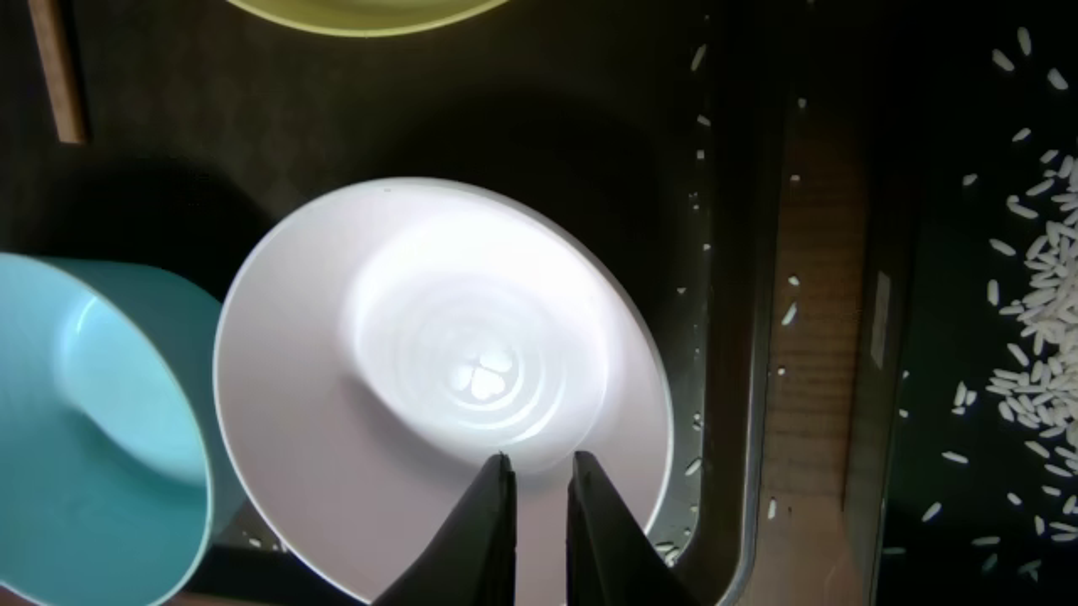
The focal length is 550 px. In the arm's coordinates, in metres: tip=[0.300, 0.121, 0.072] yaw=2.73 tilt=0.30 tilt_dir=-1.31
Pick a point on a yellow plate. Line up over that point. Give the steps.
Yellow plate: pixel (327, 24)
Where the gripper would land: (581, 366)
Error right in the image ≈ -0.071 m
Error up in the image ≈ 0.098 m
Image right, in the arm's axes = (cos(yaw), sin(yaw)) = (cos(2.73), sin(2.73)) = (-0.916, 0.400)
Image up, in the arm's axes = (-sin(yaw), cos(yaw)) = (-0.400, -0.916)
Move = error right × image right + error up × image up = -0.071 × (-0.916, 0.400) + 0.098 × (-0.400, -0.916) = (0.026, -0.118) m
Goal = tip + move = (0.300, 0.121) + (0.026, -0.118) = (0.326, 0.003) m
Distance to move = √(0.026² + (-0.118)²) = 0.121 m
Lined up before moving (within 0.02 m)? 0.121 ≥ 0.02, so no
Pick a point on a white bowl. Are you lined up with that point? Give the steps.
White bowl: pixel (435, 344)
Where the gripper would land: (581, 366)
Error right in the image ≈ -0.049 m
Error up in the image ≈ 0.004 m
Image right, in the arm's axes = (cos(yaw), sin(yaw)) = (cos(2.73), sin(2.73)) = (-0.916, 0.400)
Image up, in the arm's axes = (-sin(yaw), cos(yaw)) = (-0.400, -0.916)
Move = error right × image right + error up × image up = -0.049 × (-0.916, 0.400) + 0.004 × (-0.400, -0.916) = (0.043, -0.023) m
Goal = tip + move = (0.300, 0.121) + (0.043, -0.023) = (0.343, 0.098) m
Distance to move = √(0.043² + (-0.023)²) = 0.049 m
Lined up (within 0.02 m)? 0.049 ≥ 0.02, so no
